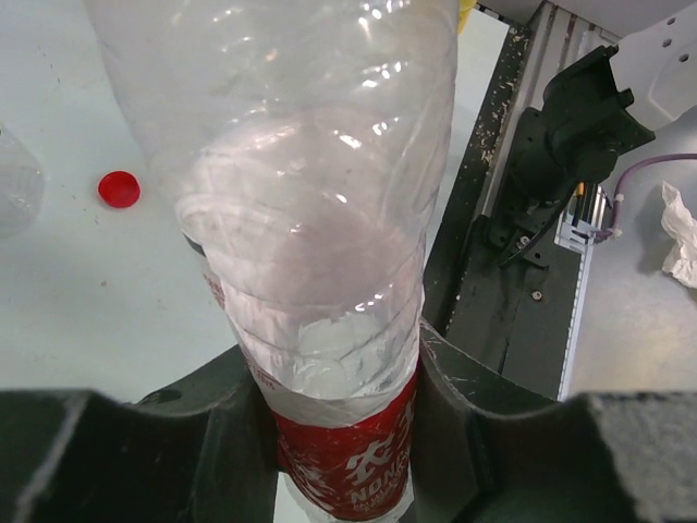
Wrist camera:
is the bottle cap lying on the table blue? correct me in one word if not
red
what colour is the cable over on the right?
the cable is purple.
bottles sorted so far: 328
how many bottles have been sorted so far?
328 bottles
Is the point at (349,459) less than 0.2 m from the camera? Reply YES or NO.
YES.
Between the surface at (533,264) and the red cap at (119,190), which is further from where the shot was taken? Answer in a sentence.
Given the red cap at (119,190) and the surface at (533,264), the farther one from the lens is the surface at (533,264).
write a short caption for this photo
A gripper holds a clear plastic bottle with a red and white label above a white table.
